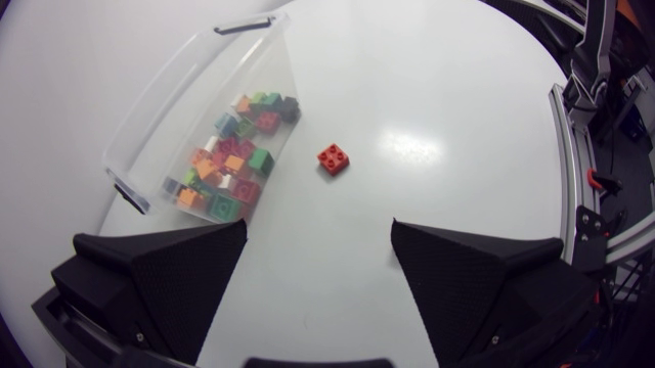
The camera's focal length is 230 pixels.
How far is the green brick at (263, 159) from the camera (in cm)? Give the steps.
Real span ≈ 3.5 cm
Edges: (257, 172), (268, 150)
Apparent span = √((268 - 257)² + (172 - 150)²) = 25 px
Distance from the camera = focal length × real span / apparent span = 230 × 3.5 / 25 = 32.2 cm
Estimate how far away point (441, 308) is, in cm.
6.1
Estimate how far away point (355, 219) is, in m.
0.287
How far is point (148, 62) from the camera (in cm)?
43.4
